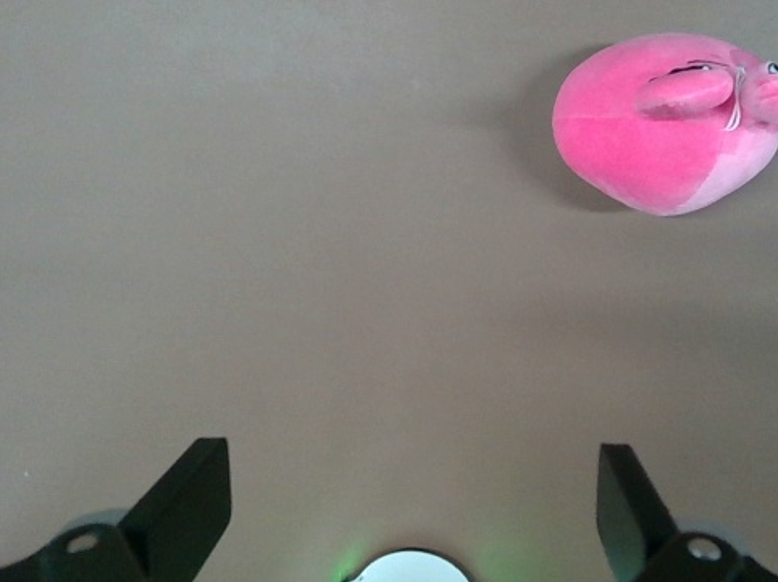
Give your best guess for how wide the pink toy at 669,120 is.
My estimate is 17.5 cm.
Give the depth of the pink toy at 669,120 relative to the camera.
45.6 cm, roughly.
